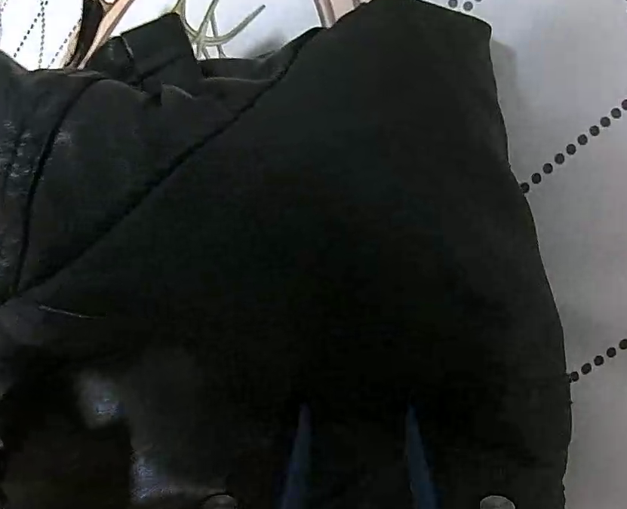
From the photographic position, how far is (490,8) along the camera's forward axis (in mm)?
161

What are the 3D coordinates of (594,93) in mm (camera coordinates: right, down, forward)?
(105, -64, 146)

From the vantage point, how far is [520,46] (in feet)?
0.517

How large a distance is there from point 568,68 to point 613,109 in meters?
0.024

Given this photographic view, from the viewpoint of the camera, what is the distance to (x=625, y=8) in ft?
0.443

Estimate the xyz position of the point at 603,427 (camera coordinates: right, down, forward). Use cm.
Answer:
(11.5, 6.8, 14.9)

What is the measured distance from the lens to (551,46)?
15.2cm

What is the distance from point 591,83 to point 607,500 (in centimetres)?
17.2

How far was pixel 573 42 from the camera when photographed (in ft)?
0.484

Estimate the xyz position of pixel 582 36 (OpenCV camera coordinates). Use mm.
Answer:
(103, -89, 146)

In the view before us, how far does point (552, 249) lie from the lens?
0.158 m

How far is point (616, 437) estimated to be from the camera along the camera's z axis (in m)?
0.146

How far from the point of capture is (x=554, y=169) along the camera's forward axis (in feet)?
0.511

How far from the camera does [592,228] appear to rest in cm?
15.0

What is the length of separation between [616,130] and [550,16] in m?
0.053

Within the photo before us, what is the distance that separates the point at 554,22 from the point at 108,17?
0.265 m

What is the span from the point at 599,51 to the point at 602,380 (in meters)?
0.130
